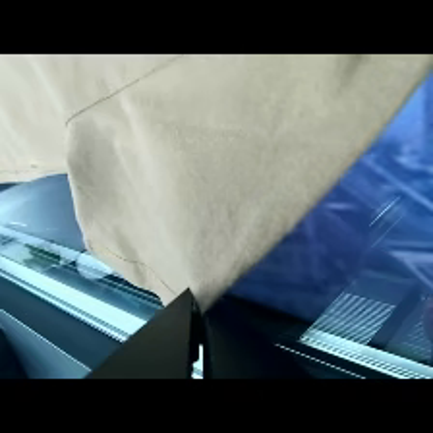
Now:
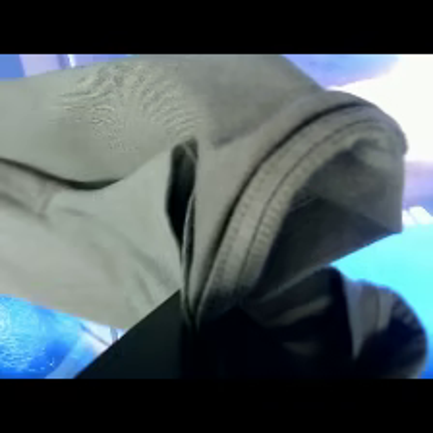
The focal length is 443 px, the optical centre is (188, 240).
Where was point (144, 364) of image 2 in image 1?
on the gripper
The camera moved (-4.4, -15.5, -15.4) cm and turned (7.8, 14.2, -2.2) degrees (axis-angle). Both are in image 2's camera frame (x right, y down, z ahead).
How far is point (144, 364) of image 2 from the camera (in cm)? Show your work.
Match in image 1: it moves with the camera, so can't triangulate
Depth ≈ 13.0 cm
